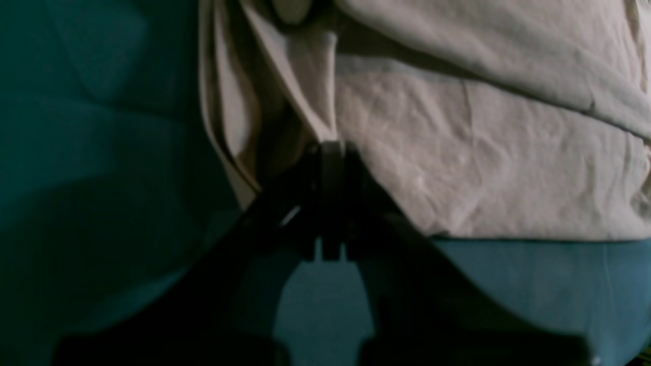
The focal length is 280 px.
From this vantage point, how far off is the surface at <457, 245>?
(A) 26.6 centimeters (B) 16.6 centimeters
B
From this vantage point, how far off is the surface at <119, 140>?
(A) 16.2 centimeters (B) 10.5 centimeters (C) 6.8 centimeters
B
From this vantage point, how far off is the surface at <50, 320>?
(A) 5.2 centimeters (B) 18.4 centimeters (C) 9.8 centimeters
C
From this vantage point, how far off is the surface at <60, 205>?
(A) 29.6 centimeters (B) 17.1 centimeters (C) 9.9 centimeters
C
From this vantage point, how far off is the surface at <34, 50>?
(A) 9.5 centimeters (B) 5.3 centimeters
A
From this vantage point, how far off is the surface at <257, 151>?
(A) 8.2 centimeters (B) 17.2 centimeters (C) 11.9 centimeters (D) 24.8 centimeters
C
Tell me how far into the scene the surface at <220, 42> sits, measured from the camera.
(A) 5.4 centimeters (B) 2.6 centimeters (C) 11.4 centimeters
C
how far is the surface at <34, 50> from the surface at <50, 320> in real life
(A) 4.7 centimeters (B) 9.7 centimeters
B
